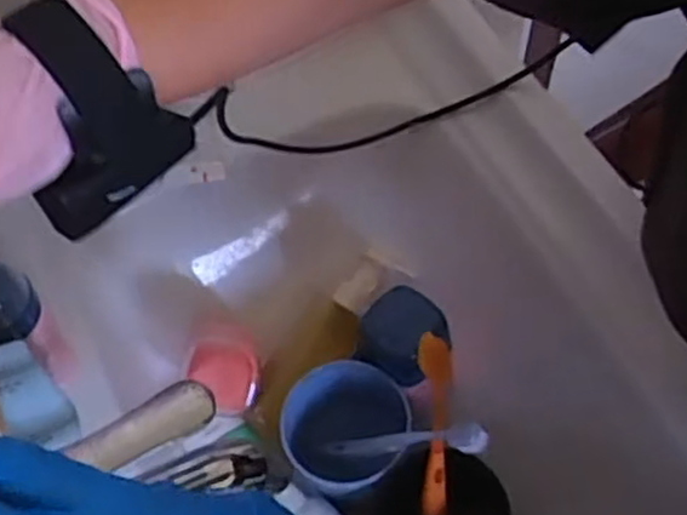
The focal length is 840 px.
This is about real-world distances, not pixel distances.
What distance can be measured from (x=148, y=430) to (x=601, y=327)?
1.056 ft

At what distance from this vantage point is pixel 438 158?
624 millimetres

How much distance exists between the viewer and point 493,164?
0.609 metres

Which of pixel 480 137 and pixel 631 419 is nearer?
pixel 631 419

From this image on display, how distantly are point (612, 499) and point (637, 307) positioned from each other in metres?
0.126

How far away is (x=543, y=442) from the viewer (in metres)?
0.573

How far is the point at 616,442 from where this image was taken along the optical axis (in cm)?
54.7

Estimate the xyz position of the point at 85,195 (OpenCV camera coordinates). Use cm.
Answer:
(-11.0, -2.6, 35.5)

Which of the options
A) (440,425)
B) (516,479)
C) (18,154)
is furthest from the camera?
(516,479)

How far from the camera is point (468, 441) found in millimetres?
493

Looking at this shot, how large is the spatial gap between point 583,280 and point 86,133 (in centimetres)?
35.4

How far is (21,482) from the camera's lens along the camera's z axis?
255 mm

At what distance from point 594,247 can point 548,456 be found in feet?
0.476

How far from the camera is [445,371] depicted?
1.653ft

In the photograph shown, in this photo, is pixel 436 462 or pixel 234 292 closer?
pixel 436 462

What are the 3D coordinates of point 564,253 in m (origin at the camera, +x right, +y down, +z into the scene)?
(0.151, -0.002, 0.576)

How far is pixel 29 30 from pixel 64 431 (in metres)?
0.228

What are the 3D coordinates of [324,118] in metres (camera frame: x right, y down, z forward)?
(-0.014, -0.103, 0.620)

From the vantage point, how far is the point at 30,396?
41.5 centimetres

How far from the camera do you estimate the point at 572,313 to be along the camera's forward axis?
1.835ft

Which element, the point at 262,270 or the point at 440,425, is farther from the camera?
the point at 262,270

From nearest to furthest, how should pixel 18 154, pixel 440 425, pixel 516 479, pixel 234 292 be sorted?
pixel 18 154
pixel 440 425
pixel 516 479
pixel 234 292

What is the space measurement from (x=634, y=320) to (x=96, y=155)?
0.356 m
